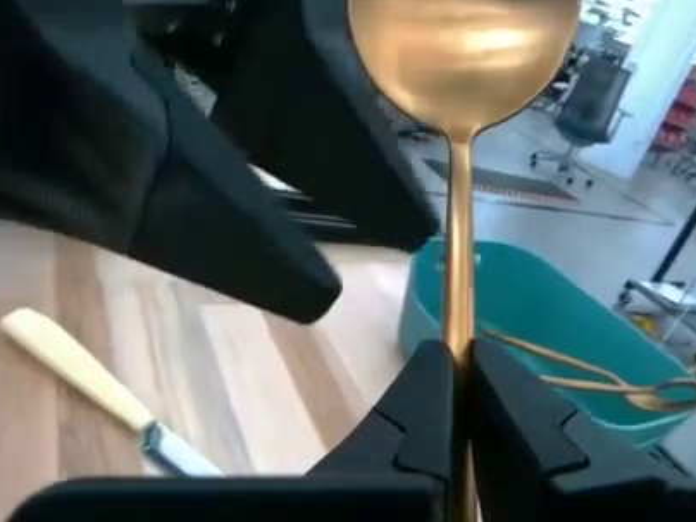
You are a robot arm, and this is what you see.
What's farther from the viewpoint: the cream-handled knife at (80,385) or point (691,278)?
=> Point (691,278)
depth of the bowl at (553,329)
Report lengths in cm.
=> 45cm
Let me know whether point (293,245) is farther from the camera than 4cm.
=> Yes
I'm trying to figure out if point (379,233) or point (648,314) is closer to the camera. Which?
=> Point (379,233)
